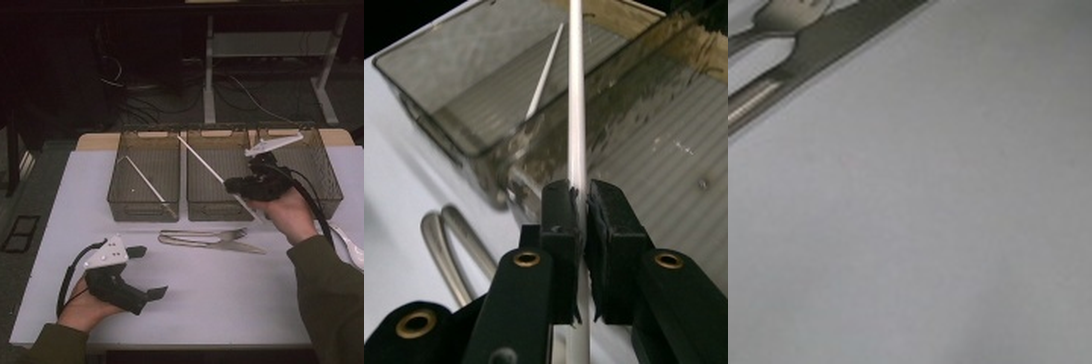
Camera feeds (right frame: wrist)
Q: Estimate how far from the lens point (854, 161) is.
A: 8.4 inches
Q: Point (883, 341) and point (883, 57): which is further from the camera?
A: Point (883, 57)
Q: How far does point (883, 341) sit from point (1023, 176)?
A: 3.4 inches
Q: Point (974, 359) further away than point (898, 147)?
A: No
